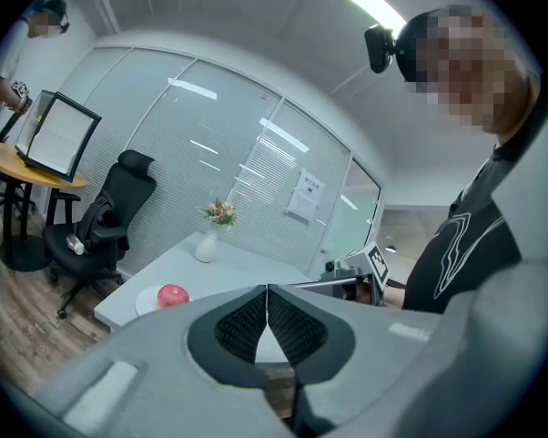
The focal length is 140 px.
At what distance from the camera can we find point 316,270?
162.2 cm

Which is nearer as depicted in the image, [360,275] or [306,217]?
[360,275]

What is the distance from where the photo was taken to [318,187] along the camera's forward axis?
1.506 metres

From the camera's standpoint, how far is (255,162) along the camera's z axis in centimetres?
123.8

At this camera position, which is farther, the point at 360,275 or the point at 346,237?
the point at 346,237

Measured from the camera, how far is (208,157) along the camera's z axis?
108.4 cm

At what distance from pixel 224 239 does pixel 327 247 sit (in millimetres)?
1230

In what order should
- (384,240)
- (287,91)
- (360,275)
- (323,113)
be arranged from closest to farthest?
1. (360,275)
2. (287,91)
3. (323,113)
4. (384,240)

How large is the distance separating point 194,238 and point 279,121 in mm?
1396

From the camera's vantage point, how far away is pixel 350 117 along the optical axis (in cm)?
165.7

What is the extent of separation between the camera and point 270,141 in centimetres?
127.5

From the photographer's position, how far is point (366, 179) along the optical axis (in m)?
1.912

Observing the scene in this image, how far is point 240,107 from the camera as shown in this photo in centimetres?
113.5

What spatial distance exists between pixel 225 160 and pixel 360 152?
6.255 feet

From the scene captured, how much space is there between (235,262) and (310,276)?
1120mm

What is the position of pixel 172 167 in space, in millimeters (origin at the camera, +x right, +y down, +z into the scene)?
(-877, -451, 982)

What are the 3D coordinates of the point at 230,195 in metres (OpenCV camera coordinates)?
(-0.386, -0.212, 1.185)

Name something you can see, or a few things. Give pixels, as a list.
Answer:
- apple (171, 296)
